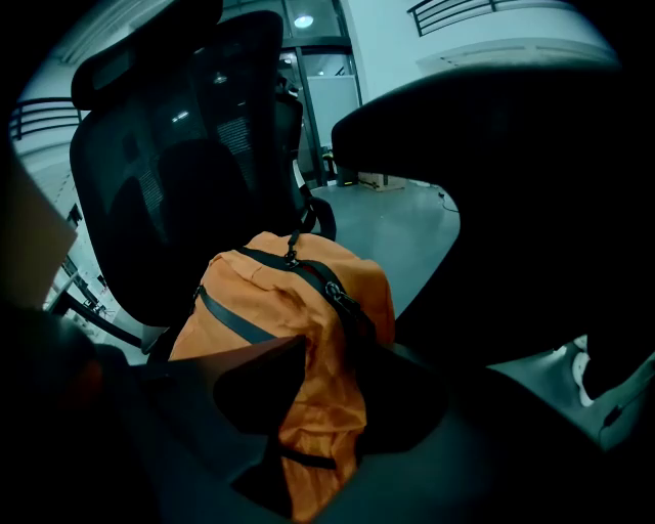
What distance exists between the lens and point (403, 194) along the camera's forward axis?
1879mm

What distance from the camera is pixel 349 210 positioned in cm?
173.7

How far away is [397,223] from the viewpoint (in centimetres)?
134.8

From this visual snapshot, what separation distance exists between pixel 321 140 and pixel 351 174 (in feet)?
2.633

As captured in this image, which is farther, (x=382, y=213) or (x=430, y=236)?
(x=382, y=213)

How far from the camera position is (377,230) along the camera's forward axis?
1.309 m

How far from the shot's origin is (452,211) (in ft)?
4.543

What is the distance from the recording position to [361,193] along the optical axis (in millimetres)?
2110

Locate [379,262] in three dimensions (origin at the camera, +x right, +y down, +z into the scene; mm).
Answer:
(321, 0, 1020)

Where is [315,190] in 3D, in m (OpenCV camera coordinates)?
(-0.287, -1.296, 2.638)

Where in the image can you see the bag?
(275, 297)

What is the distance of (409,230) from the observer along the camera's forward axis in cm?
123.9

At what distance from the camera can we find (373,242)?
3.927ft

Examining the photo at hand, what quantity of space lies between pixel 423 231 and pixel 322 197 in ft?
5.272

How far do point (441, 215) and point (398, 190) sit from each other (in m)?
0.888

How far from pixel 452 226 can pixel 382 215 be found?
0.691m

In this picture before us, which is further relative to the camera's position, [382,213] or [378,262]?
[382,213]
